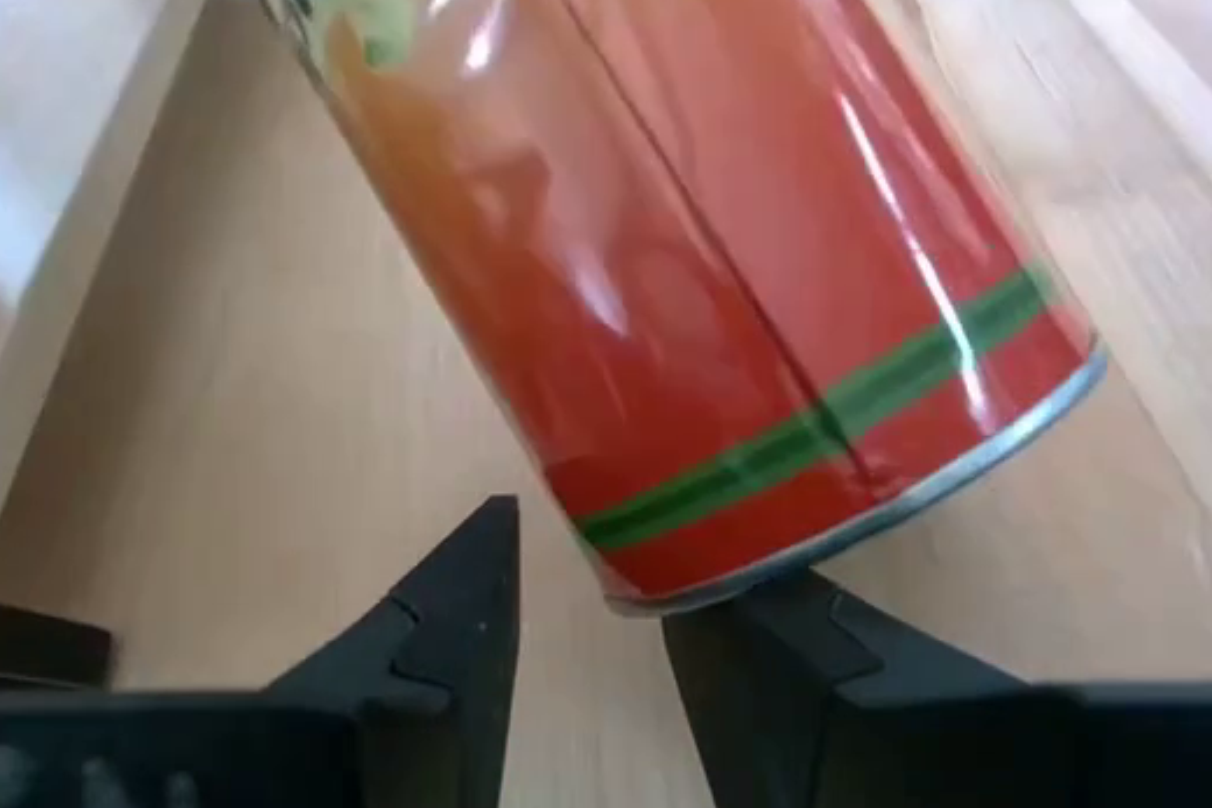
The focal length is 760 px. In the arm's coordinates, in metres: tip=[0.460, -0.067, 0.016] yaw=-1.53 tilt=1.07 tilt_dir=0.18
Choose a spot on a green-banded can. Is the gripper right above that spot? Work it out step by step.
Green-banded can: at (763, 266)
Spot straight below the gripper: (603, 530)
Gap right in the image ≈ 0.022 m
Gap up in the image ≈ -0.002 m
Image right, in the arm's axes = (cos(yaw), sin(yaw)) = (cos(-1.53), sin(-1.53)) = (0.041, -0.999)
Image up, in the arm's axes = (-sin(yaw), cos(yaw)) = (0.999, 0.041)
Move = gap right × image right + gap up × image up = 0.022 × (0.041, -0.999) + (-0.002) × (0.999, 0.041) = (-0.001, -0.022) m
New position = tip + move = (0.460, -0.067) + (-0.001, -0.022) = (0.459, -0.089) m
Length of the move = √((-0.001)² + (-0.022)²) = 0.022 m
Lined up (within 0.02 m)? 0.022 ≥ 0.02, so no
